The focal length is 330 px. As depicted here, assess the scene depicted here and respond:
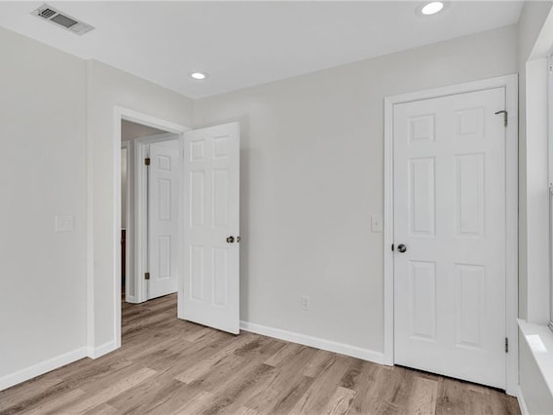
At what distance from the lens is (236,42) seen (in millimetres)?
2442

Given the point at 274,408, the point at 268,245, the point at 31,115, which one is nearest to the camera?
the point at 274,408

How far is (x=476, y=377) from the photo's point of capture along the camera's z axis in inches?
88.7

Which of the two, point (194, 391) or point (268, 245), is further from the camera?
point (268, 245)

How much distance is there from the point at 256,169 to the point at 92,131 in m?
1.44

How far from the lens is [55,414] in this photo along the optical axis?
1.97 meters

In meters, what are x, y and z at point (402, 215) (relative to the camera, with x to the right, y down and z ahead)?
(0.96, 0.06, 2.51)

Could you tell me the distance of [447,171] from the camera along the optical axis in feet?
7.69

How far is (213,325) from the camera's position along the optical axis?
3.33 m

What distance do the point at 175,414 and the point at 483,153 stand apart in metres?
2.57

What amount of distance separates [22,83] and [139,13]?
1044 millimetres

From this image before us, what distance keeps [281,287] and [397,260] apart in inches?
43.7

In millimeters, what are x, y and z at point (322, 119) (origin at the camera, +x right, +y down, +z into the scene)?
(401, -765, 2883)

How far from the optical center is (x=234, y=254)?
3190 millimetres

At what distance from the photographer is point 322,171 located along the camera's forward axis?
288 cm

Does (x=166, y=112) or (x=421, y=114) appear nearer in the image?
(x=421, y=114)

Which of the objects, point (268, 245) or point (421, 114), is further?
point (268, 245)

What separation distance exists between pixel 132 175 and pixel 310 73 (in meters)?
2.71

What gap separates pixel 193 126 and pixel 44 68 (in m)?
1.47

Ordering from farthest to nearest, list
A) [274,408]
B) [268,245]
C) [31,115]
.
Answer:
[268,245] → [31,115] → [274,408]

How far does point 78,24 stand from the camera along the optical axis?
2.22 meters

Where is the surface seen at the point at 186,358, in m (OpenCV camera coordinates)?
(-0.73, 1.22, 2.72)

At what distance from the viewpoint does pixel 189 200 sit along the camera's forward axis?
3545 mm
